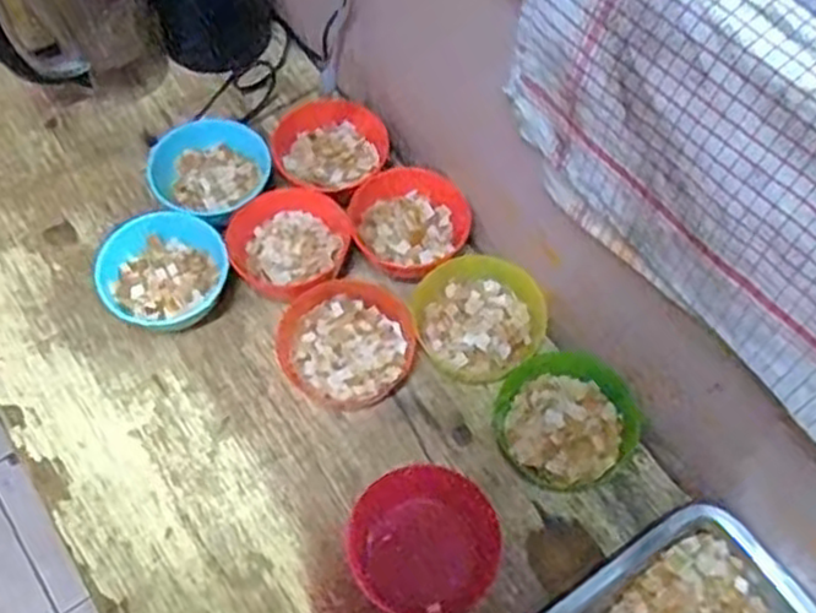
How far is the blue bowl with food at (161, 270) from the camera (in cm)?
76.4
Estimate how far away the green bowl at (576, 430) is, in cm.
71.8
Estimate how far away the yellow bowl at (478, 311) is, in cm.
76.1
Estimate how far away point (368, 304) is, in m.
0.730
